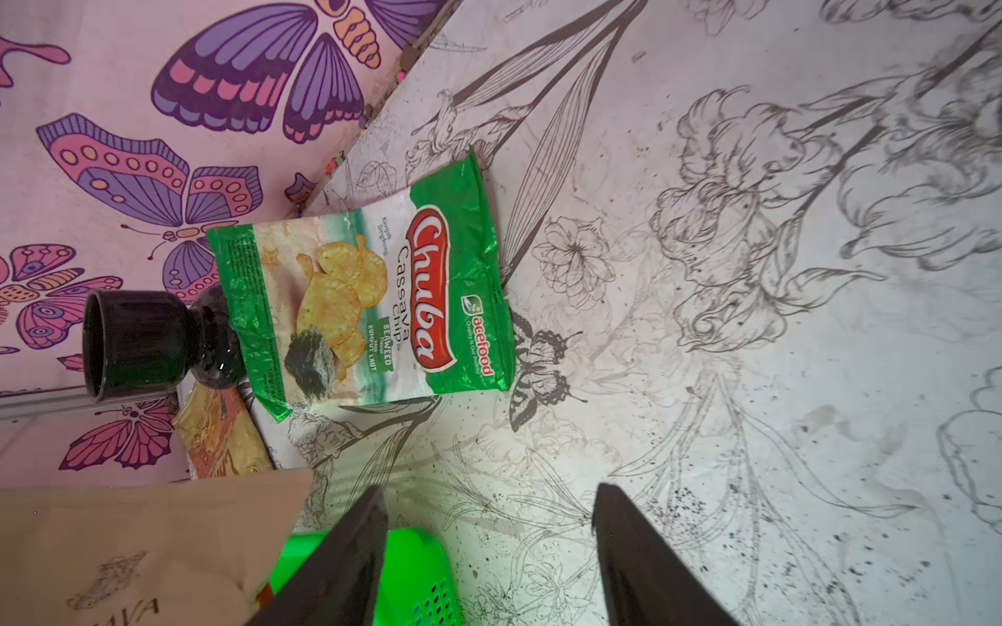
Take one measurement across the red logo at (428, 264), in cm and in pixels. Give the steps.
Real size ≈ 14.1 cm
Endpoints: (425, 205), (434, 371)
Apparent size = √((434 − 425)² + (371 − 205)²) = 166 px
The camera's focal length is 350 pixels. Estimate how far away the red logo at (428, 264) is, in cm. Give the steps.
Distance = focal length × real size ÷ apparent size = 350 × 14.1 ÷ 166 = 29.7 cm
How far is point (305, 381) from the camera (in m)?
0.35
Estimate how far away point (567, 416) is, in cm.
25.7
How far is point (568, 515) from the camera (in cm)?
25.6
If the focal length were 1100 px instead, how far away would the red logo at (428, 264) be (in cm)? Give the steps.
Distance = focal length × real size ÷ apparent size = 1100 × 14.1 ÷ 166 = 93.4 cm
